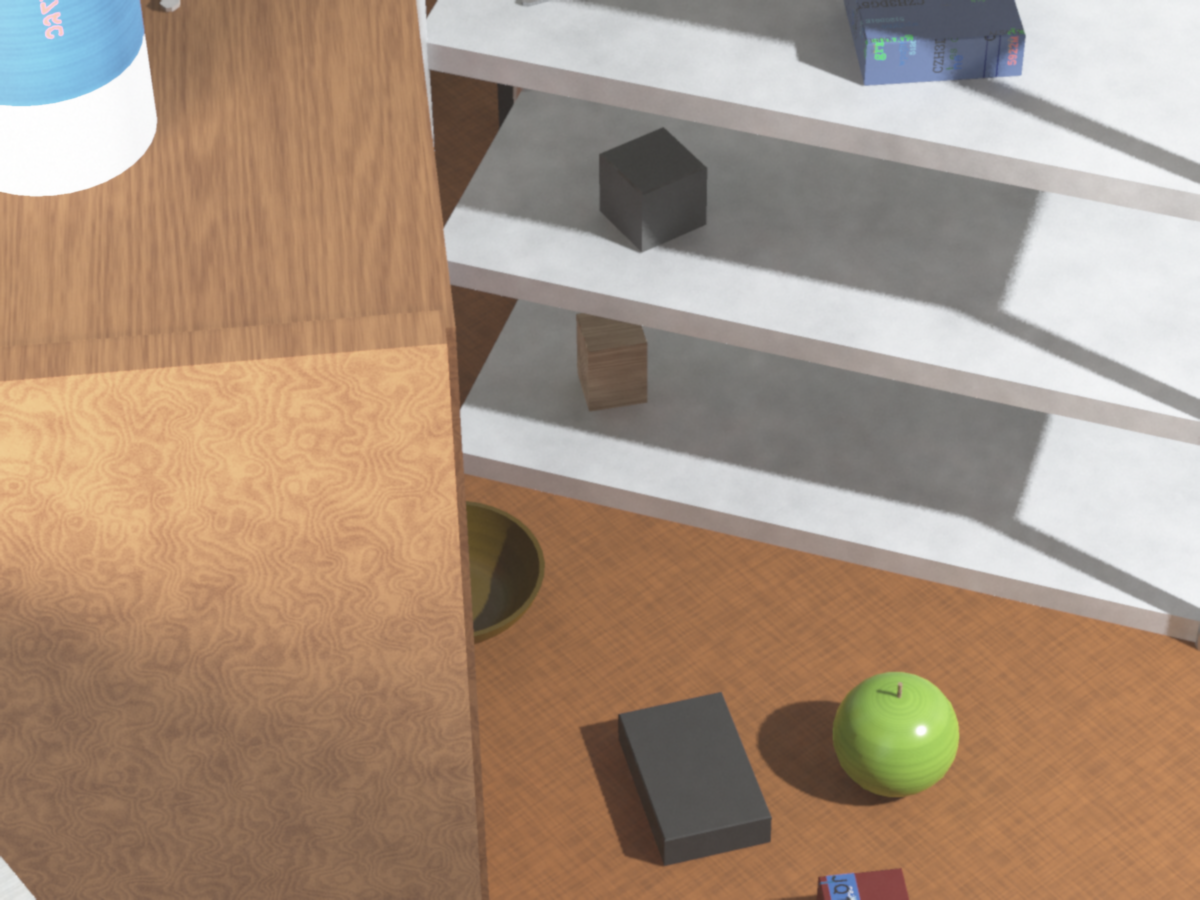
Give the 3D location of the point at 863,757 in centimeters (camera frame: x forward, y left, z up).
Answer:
(160.5, -14.0, -16.3)

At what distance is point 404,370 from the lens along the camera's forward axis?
3.376 feet

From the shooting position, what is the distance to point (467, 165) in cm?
202.6

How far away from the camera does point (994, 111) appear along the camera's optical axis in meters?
1.549

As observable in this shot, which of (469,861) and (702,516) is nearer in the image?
(469,861)

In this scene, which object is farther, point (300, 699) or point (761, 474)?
point (761, 474)

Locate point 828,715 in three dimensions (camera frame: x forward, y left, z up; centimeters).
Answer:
(168.1, -12.7, -14.7)

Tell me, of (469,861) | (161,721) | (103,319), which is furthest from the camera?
(469,861)

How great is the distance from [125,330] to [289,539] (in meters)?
0.102

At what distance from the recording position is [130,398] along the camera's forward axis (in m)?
1.024

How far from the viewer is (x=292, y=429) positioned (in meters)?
1.042

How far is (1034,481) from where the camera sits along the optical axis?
1785 millimetres

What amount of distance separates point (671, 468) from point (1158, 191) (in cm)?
39.7

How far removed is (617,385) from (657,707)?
0.799ft

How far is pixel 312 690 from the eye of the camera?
44.81 inches

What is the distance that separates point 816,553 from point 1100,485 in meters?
0.173

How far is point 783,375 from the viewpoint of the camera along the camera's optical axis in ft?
6.075

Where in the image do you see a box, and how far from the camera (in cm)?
(694,778), 162.1 cm
